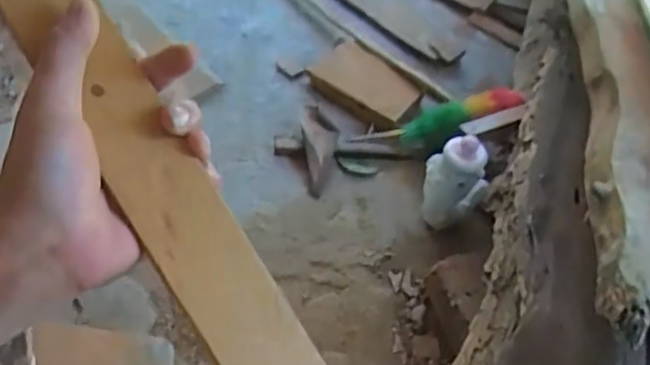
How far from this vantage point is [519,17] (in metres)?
1.969

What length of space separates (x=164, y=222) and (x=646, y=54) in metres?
1.088

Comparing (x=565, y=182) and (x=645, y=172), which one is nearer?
(x=645, y=172)

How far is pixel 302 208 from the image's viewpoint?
1371 millimetres

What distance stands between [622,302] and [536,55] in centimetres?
113.9

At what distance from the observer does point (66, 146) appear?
0.880 ft

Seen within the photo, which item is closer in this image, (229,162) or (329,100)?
(229,162)

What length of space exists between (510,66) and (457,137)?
62.9 centimetres

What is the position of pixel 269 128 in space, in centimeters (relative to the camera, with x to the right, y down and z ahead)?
(-12.9, -12.7, 149.9)

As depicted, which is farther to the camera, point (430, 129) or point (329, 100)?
point (329, 100)

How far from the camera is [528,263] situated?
101.7cm

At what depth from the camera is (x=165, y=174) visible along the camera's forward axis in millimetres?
313

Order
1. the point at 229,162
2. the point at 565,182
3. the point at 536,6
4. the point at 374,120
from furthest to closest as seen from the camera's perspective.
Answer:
the point at 536,6
the point at 374,120
the point at 229,162
the point at 565,182

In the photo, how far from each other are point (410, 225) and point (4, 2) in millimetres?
1115

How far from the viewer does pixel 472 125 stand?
1322mm

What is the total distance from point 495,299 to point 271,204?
0.528 meters

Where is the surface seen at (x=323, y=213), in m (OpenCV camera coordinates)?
(-0.003, 0.066, 1.375)

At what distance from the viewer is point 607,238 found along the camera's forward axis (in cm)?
80.0

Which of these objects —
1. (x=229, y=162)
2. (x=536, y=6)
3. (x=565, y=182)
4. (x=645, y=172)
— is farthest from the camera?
(x=536, y=6)

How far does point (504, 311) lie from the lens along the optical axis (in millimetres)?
1017

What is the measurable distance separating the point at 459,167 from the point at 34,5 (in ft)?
3.393

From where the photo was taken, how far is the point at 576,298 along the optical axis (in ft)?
3.390

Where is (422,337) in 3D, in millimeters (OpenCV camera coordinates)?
(180, 286, 1184)
